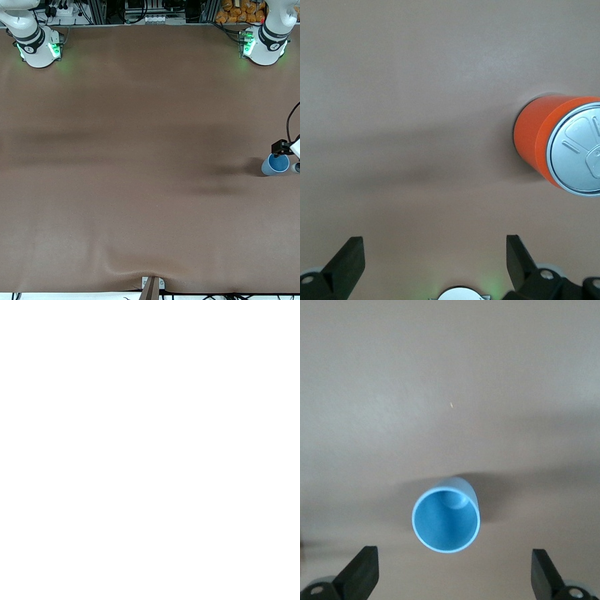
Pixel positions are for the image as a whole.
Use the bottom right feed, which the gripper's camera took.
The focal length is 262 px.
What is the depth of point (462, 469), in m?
0.393
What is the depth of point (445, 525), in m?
0.360
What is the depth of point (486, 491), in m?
0.398
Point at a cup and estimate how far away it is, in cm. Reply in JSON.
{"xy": [446, 516], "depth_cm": 38.3}
